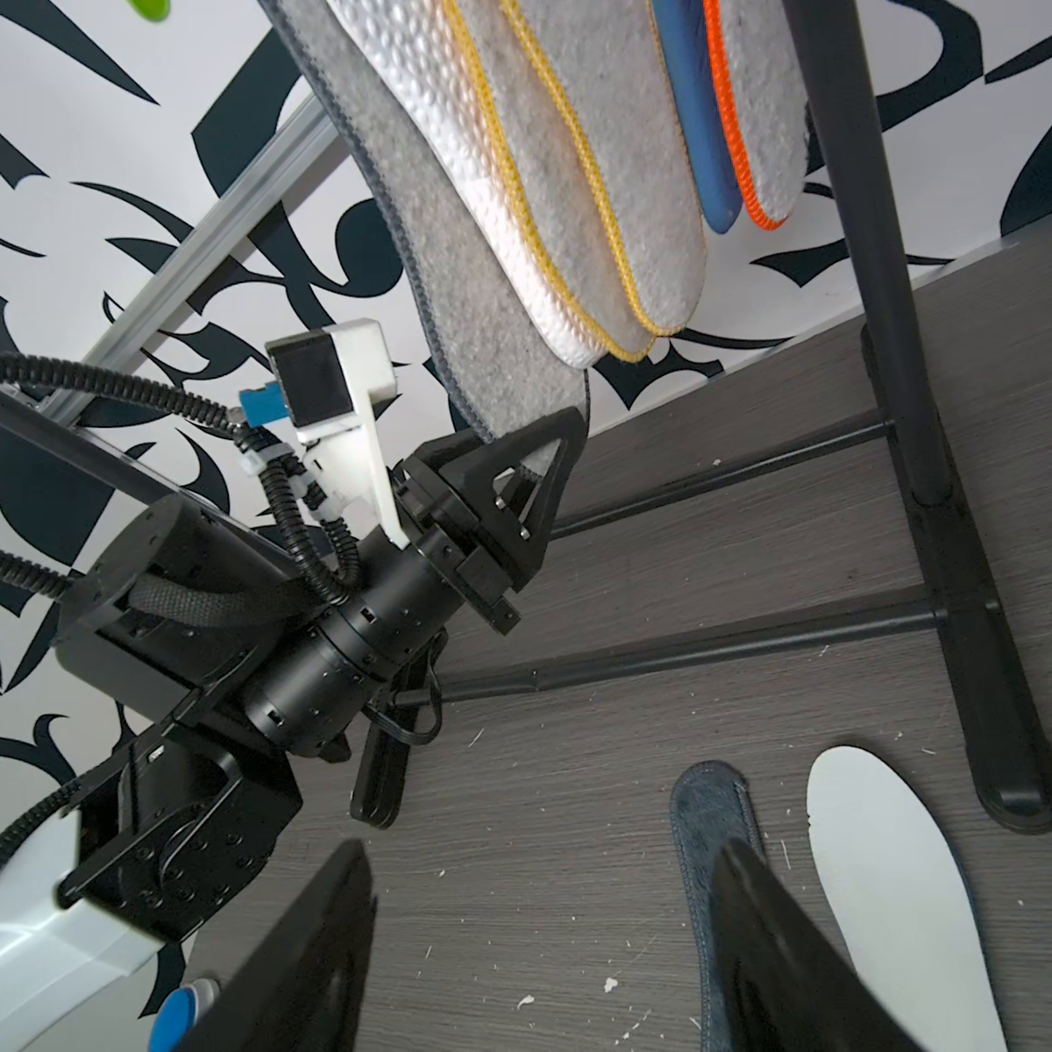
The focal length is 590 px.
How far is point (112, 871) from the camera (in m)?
0.242
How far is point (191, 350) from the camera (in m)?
0.697
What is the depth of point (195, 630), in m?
0.232
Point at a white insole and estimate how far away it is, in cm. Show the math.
Pixel: (889, 870)
Edge pixels: (841, 929), (963, 882)
Size in pixels = √((963 - 841)² + (929 - 882)²) = 131 px
True size ≈ 7.2 cm
Depth = focal length · true size / size in pixels = 590 · 7.2 / 131 = 32.4 cm
